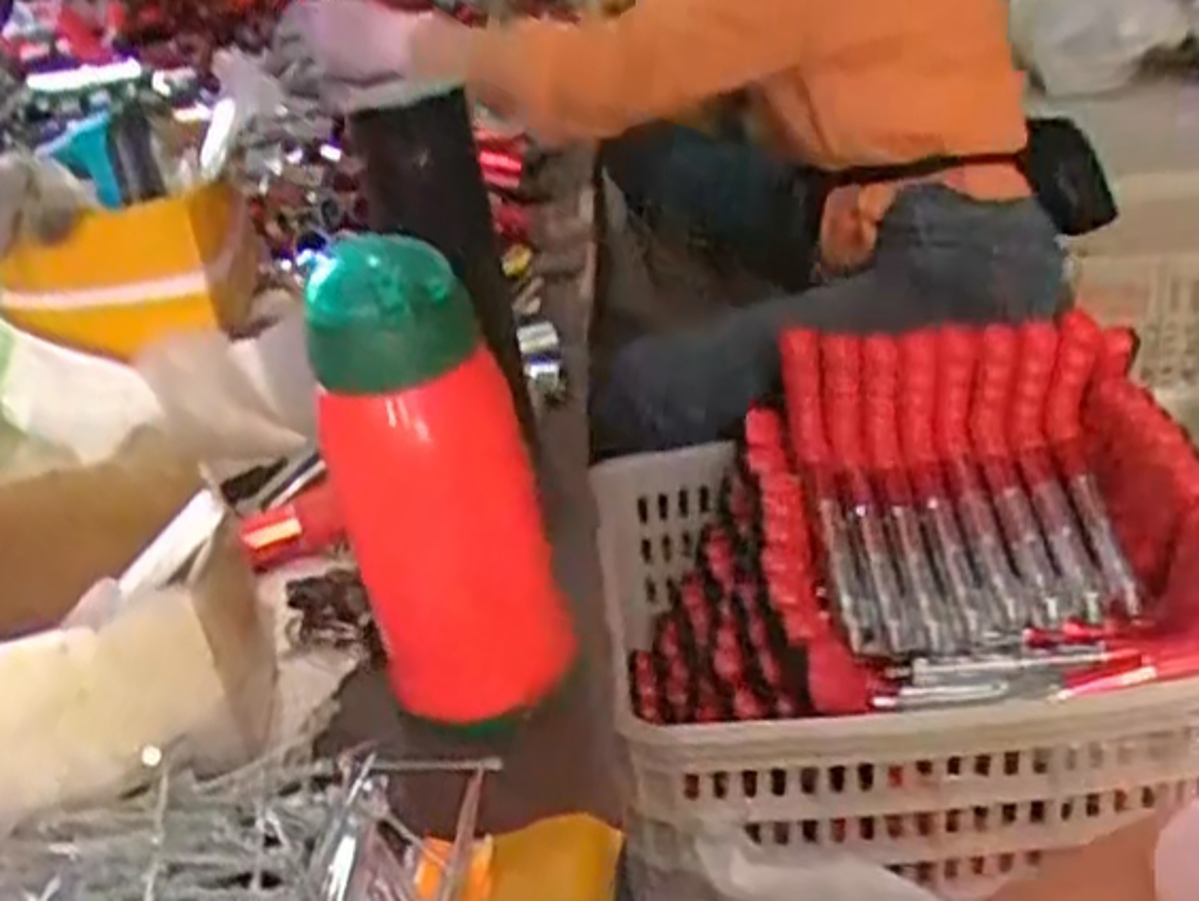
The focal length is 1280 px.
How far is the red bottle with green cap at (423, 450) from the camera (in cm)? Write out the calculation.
Endpoints: (362, 233), (509, 715)
True span: about 20.5 cm
Span in pixels = sqrt((509 - 362)^2 + (715 - 233)^2) = 504 px
Depth = focal length * true span / span in pixels = 1280 * 20.5 / 504 = 52.1 cm
